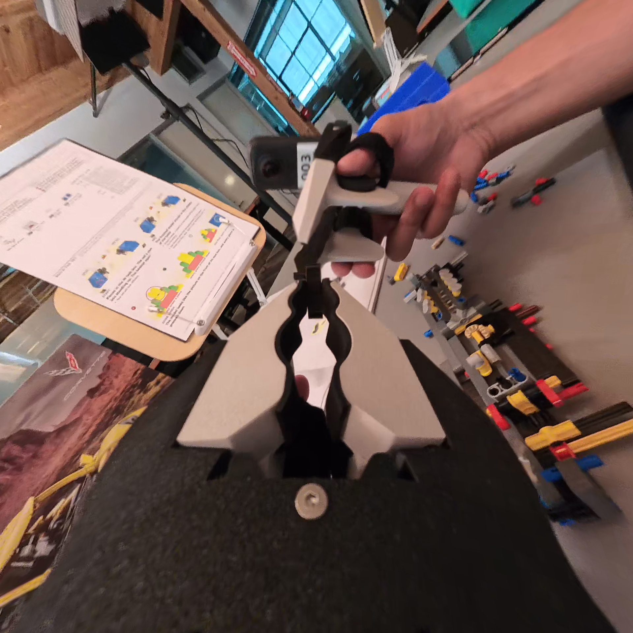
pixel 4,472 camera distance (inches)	10.5
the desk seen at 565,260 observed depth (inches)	7.7
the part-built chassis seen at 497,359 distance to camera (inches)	7.1
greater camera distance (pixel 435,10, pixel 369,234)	pixel 435,10
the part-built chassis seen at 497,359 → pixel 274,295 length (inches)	21.7
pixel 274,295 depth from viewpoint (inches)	26.6
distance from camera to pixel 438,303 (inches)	8.7
